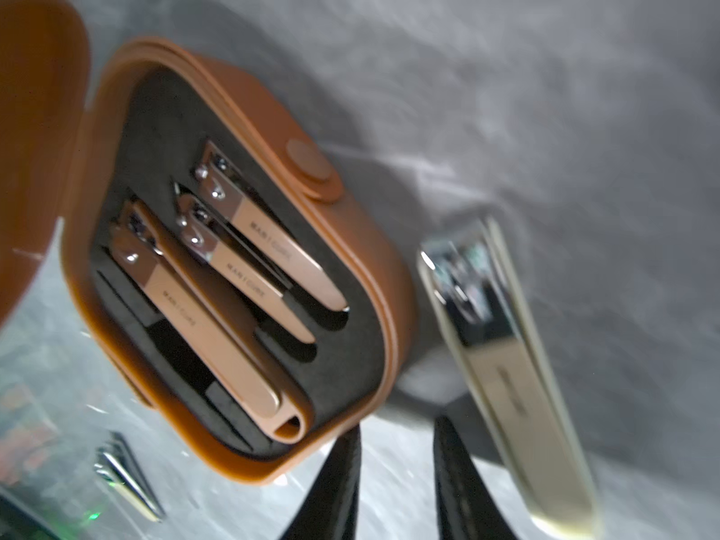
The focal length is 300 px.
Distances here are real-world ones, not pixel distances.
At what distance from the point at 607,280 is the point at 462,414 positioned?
0.169 ft

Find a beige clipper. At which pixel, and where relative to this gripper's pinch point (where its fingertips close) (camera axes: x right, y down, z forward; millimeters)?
(504,374), offset (28, -26, -25)

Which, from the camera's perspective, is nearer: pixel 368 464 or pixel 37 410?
pixel 368 464

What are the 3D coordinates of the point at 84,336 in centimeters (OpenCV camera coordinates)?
(-13.5, 3.0, 15.9)

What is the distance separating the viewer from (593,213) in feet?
0.202

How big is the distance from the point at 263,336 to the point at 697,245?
0.103m

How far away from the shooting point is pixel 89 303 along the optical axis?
11.3 centimetres

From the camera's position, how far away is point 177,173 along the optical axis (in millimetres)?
84

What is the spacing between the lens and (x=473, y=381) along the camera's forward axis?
7.4 centimetres

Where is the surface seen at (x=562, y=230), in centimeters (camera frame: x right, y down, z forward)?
(4.5, -0.8, 6.5)

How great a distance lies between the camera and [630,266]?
0.202 ft

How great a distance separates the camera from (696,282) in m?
0.058

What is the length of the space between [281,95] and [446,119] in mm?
44

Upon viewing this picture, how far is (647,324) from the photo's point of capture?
0.208ft

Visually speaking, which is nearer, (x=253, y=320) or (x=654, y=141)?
(x=654, y=141)

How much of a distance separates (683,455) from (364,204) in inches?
3.83

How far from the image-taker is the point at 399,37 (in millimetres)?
66

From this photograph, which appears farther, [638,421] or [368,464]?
[368,464]
